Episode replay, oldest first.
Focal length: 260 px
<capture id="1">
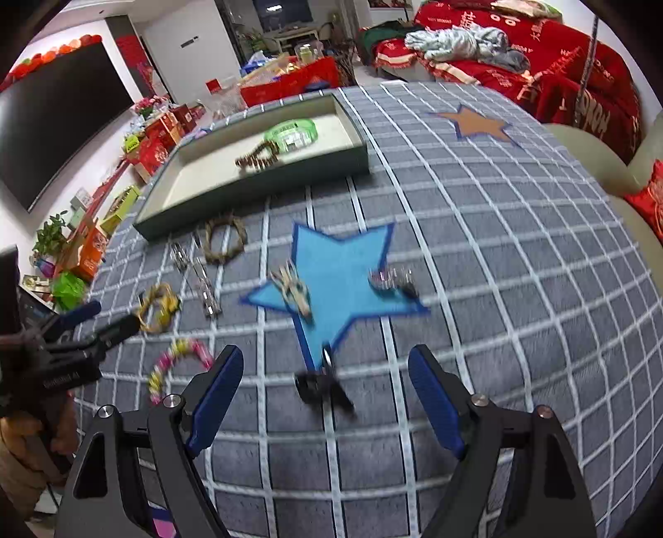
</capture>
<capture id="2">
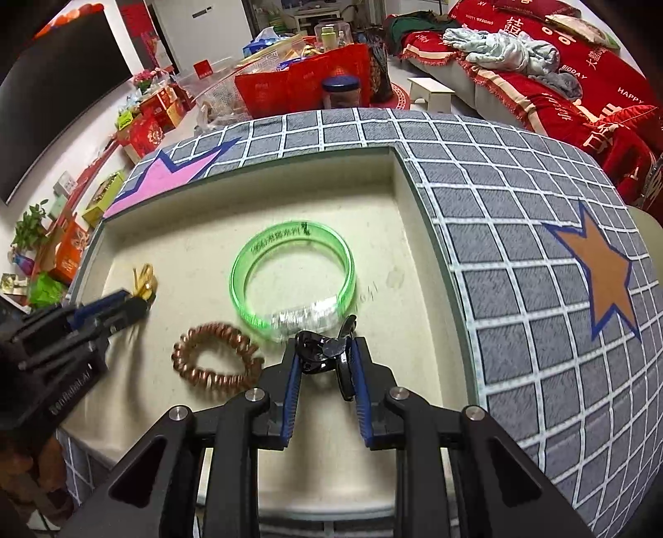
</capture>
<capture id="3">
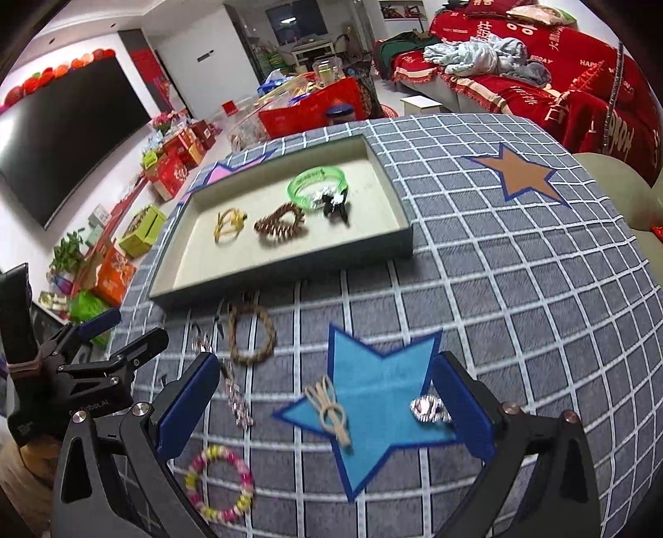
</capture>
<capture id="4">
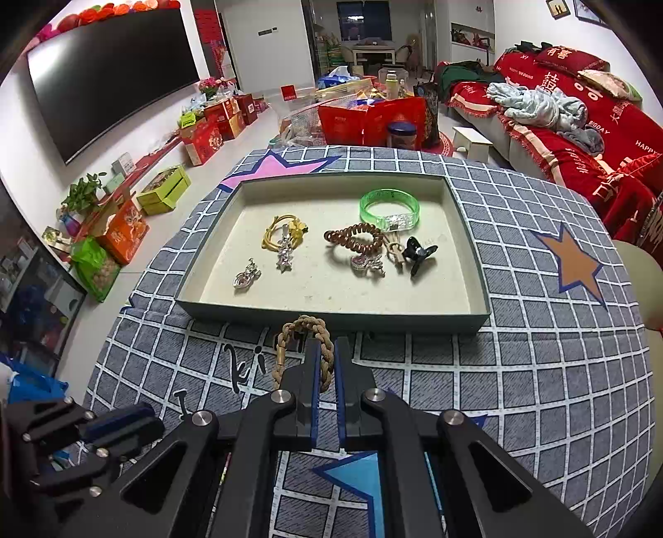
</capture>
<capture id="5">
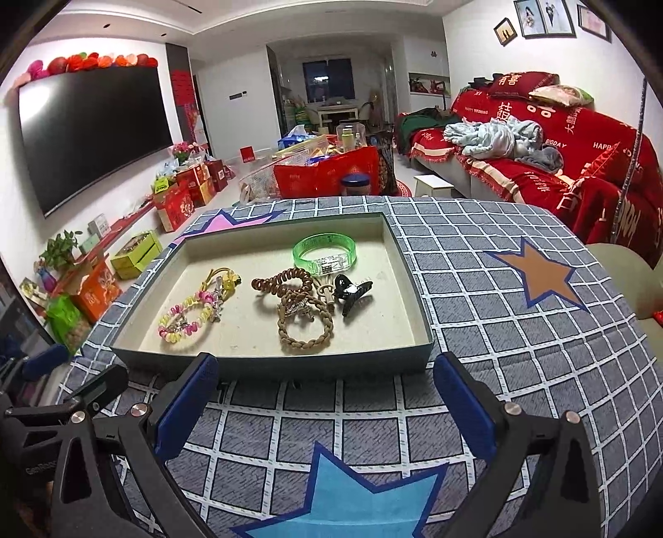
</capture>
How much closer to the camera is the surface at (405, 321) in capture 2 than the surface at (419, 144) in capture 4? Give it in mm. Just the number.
587
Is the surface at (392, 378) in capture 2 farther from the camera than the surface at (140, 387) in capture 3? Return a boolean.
False
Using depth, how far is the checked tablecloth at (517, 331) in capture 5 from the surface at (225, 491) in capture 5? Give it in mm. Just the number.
270
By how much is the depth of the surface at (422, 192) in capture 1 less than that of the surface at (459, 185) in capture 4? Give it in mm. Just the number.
121
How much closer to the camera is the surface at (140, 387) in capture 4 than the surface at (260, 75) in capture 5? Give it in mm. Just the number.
3101
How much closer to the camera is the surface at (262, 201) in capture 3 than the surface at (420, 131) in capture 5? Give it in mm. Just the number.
1684
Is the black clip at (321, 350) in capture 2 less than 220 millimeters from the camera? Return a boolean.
True
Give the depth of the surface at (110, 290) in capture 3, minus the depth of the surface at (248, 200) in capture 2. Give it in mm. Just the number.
937
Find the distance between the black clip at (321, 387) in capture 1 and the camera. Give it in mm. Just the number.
135
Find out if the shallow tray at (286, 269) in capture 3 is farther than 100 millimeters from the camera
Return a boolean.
True
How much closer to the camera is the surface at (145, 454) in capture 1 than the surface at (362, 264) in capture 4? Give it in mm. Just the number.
116
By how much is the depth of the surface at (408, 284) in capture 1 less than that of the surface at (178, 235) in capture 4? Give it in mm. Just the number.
168
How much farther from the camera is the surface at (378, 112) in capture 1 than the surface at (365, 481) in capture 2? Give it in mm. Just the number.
230
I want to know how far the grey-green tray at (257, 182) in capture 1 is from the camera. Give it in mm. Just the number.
235
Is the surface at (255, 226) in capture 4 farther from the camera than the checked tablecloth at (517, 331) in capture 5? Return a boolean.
True
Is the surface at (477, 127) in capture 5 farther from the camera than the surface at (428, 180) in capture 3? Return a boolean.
True
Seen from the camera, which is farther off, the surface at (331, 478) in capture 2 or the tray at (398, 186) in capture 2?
tray at (398, 186) in capture 2
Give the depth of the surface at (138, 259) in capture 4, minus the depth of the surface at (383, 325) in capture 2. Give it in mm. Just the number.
1069
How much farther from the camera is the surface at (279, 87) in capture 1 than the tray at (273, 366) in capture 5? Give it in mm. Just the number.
447
